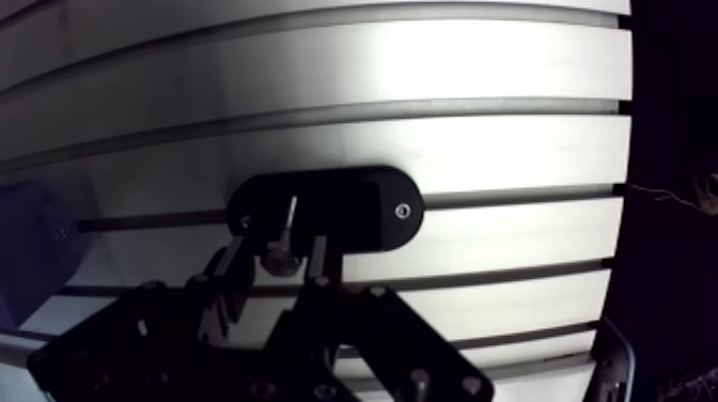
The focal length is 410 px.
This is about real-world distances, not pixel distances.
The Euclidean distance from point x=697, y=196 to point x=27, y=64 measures 1797 millimeters.
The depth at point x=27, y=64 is 188 millimeters.
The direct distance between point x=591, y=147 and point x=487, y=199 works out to 69 millimeters.
